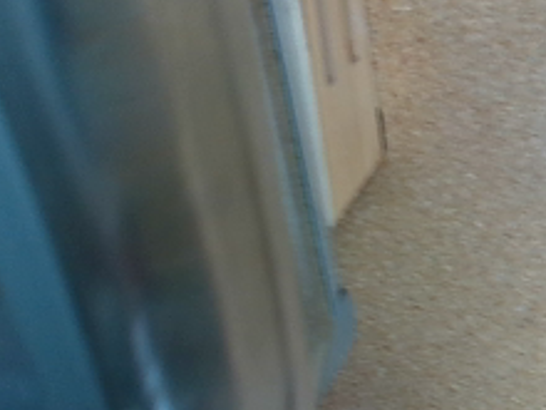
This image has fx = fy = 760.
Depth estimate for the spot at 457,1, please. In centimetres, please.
26.5cm

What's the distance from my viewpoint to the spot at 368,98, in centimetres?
28.4cm

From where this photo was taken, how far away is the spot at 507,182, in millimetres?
287mm

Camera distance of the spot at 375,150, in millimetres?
294mm

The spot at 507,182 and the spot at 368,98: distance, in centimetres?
6.2cm

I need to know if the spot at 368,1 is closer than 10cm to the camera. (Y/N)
N

